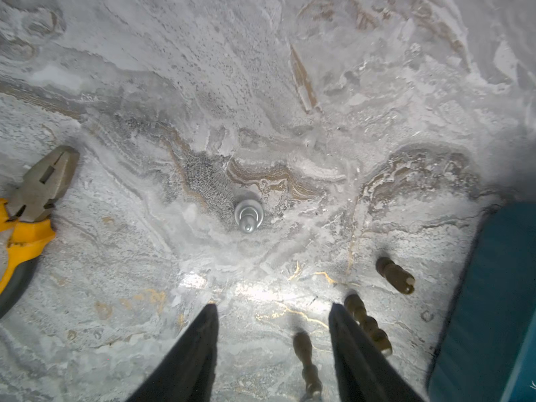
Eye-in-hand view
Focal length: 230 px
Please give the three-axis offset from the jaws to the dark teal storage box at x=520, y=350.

17.1 centimeters to the right, 7.7 centimeters down, 3.0 centimeters forward

